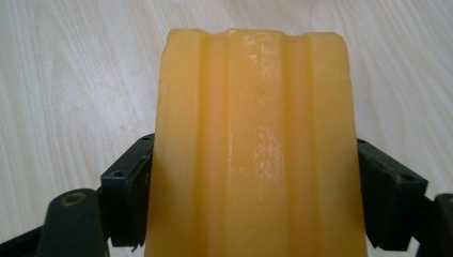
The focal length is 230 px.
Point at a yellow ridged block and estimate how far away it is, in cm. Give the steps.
Position in the image: (255, 195)
Edge pixels: (155, 142), (355, 142)
Apparent size = 355 - 155 = 200 px
True size: about 6.7 cm
Distance from the camera = focal length * true size / apparent size = 230 * 6.7 / 200 = 7.7 cm
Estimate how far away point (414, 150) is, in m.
0.146
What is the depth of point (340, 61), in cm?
8.4
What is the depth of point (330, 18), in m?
0.162
